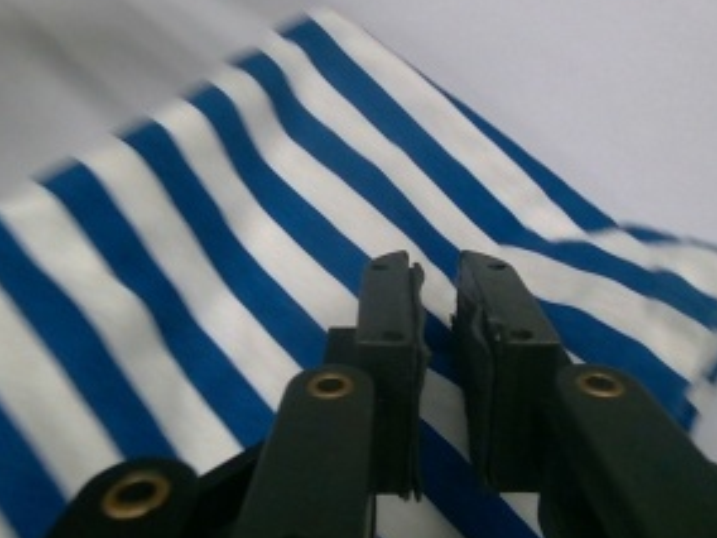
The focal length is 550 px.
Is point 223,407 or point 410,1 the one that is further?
point 410,1

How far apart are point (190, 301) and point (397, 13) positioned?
130mm

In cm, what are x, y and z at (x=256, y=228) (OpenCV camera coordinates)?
(-2.5, -1.0, 13.8)

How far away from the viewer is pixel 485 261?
9.7cm

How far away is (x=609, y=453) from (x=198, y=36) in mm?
189

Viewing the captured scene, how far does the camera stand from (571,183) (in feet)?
0.50

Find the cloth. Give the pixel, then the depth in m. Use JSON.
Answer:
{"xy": [167, 251], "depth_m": 0.127}

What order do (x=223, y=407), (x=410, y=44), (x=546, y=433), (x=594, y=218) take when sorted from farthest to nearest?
1. (x=410, y=44)
2. (x=594, y=218)
3. (x=223, y=407)
4. (x=546, y=433)

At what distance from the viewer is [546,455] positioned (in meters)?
0.07

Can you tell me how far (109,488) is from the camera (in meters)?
0.06

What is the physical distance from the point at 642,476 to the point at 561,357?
23mm

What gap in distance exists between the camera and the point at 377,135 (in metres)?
0.15

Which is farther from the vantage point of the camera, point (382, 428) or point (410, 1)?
point (410, 1)

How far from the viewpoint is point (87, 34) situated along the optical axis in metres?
0.20

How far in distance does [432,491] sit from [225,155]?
91mm

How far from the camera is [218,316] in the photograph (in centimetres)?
12.9

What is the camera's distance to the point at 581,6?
192 mm

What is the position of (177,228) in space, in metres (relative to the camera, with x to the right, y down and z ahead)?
(-0.041, -0.009, 0.129)
